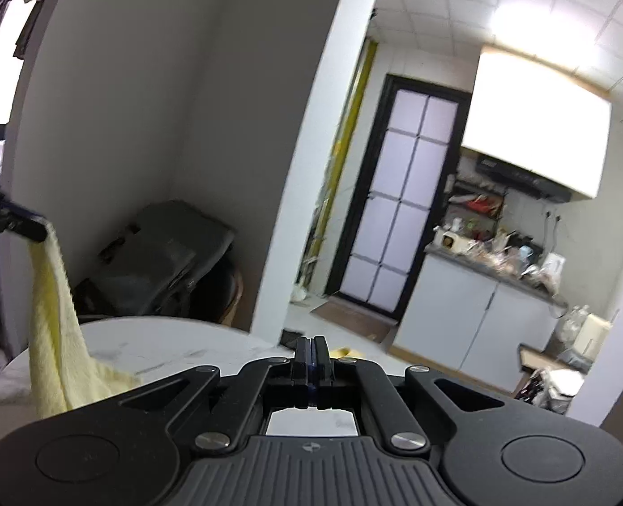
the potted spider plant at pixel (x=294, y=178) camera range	not in the image
